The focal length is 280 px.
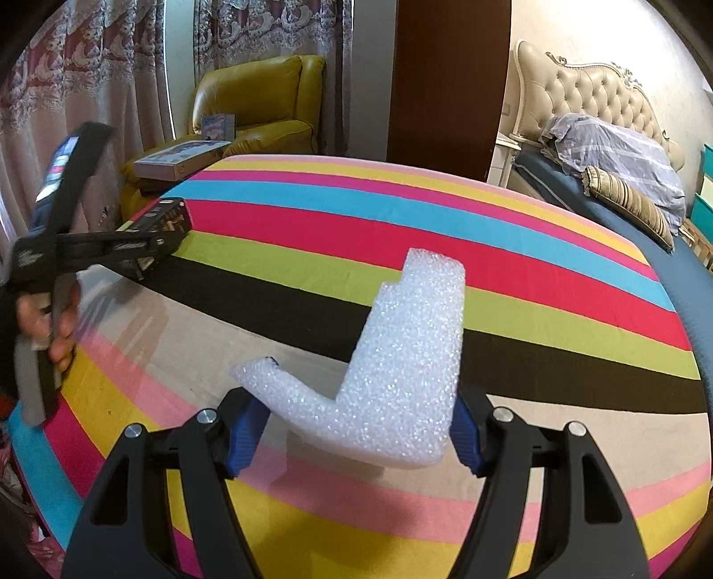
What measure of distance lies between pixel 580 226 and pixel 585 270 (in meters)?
0.134

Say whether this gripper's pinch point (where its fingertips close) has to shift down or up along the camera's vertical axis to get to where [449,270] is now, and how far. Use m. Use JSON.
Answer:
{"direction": "up", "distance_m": 0.047}

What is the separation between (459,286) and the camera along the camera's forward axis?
4.34 inches

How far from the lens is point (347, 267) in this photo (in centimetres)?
21.0

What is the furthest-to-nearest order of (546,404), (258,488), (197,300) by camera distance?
(197,300) → (546,404) → (258,488)

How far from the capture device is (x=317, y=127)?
134.3 centimetres

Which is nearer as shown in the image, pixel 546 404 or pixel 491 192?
pixel 546 404

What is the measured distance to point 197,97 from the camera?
1126 mm

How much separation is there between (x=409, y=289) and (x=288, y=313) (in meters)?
0.096

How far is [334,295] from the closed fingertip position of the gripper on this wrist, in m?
0.071

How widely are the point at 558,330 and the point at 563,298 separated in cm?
4.4

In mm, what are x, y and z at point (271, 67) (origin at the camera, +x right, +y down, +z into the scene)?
(-450, -1198, 1039)

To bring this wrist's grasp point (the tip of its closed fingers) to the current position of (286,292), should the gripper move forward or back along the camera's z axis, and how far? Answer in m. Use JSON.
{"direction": "forward", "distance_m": 0.061}

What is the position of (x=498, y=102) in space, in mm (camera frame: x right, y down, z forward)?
(338, -454, 468)

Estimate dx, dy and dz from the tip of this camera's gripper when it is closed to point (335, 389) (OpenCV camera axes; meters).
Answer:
(-0.012, 0.015, 0.011)

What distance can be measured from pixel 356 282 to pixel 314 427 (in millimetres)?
134

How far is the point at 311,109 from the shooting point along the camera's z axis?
1219 millimetres

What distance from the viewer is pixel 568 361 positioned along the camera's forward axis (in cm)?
14.7

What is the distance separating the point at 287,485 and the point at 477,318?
154 millimetres

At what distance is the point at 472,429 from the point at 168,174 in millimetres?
1161

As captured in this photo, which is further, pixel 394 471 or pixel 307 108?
pixel 307 108

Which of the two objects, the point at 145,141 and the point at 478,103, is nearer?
the point at 478,103

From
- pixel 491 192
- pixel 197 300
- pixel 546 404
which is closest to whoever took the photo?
pixel 546 404

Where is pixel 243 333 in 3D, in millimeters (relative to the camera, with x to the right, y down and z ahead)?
(-72, 25, 164)

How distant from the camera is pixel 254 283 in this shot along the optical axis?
197 millimetres

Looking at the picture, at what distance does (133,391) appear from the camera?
0.125 m

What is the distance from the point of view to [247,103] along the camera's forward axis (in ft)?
3.716
